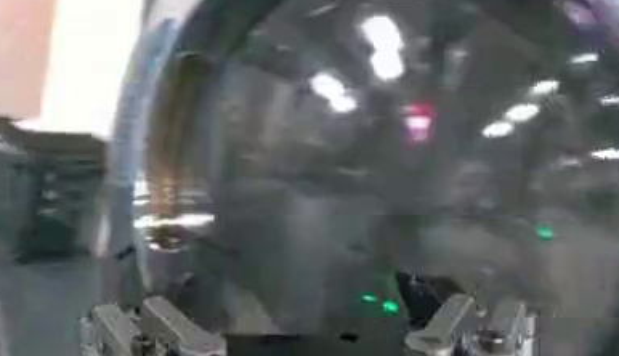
**which one is more distant point 52,323 or the dryer door at 401,129
Options: point 52,323 | the dryer door at 401,129**
point 52,323

**How far into the scene is point 504,122, counting from the camera?
Options: 43 centimeters | 90 centimeters**
43 centimeters

**nearer the camera? point 217,89 or point 4,311
Options: point 217,89 | point 4,311**
point 217,89

**Estimate how far from the lens point 393,12 is.
Options: 47 centimeters | 32 centimeters**
47 centimeters

**which one is more distant point 55,332 or point 281,97
Options: point 281,97 | point 55,332**
point 55,332

